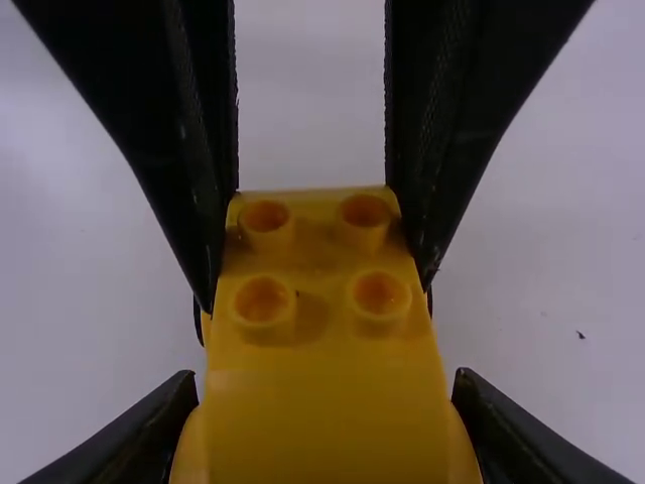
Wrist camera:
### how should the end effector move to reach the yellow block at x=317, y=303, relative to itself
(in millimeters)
1 left, 38 up, 19 back

